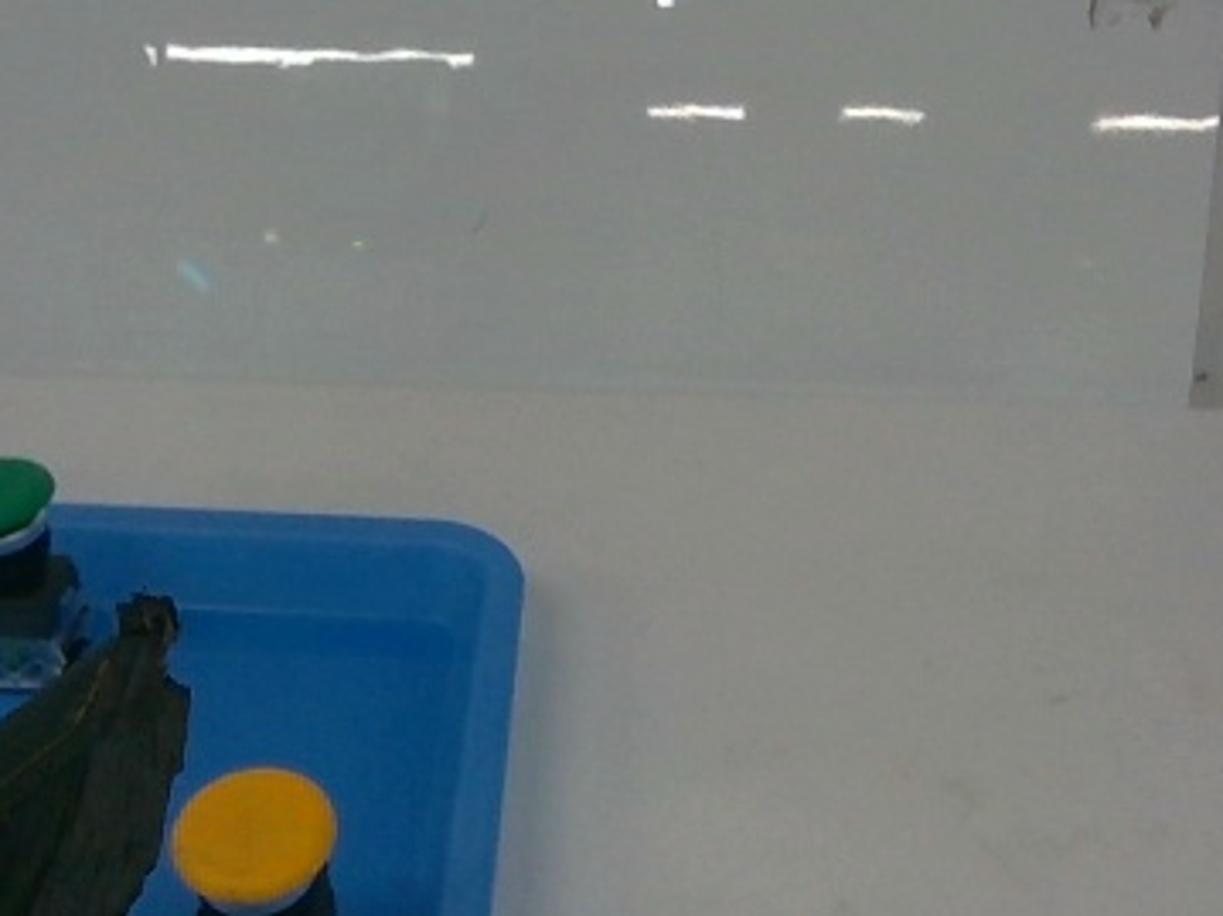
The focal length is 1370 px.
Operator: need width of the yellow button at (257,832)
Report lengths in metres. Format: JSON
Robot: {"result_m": 0.037}
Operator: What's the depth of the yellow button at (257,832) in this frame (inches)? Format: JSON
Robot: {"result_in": 12.8}
